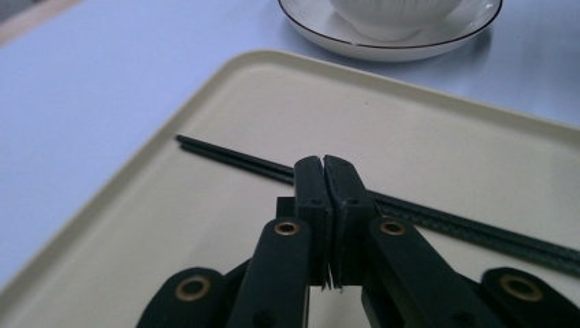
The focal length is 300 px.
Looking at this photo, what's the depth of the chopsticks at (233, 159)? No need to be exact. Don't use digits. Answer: one hundred eighty-five millimetres
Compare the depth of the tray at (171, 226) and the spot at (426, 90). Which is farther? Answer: the spot at (426, 90)
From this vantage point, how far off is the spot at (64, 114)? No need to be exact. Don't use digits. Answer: two hundred nineteen millimetres
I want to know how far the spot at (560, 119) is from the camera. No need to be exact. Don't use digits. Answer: one hundred ninety-one millimetres
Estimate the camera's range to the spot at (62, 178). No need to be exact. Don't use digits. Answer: one hundred eighty-seven millimetres
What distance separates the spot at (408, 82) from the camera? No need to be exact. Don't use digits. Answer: two hundred one millimetres
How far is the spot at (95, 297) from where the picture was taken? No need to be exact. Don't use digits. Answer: one hundred forty-four millimetres
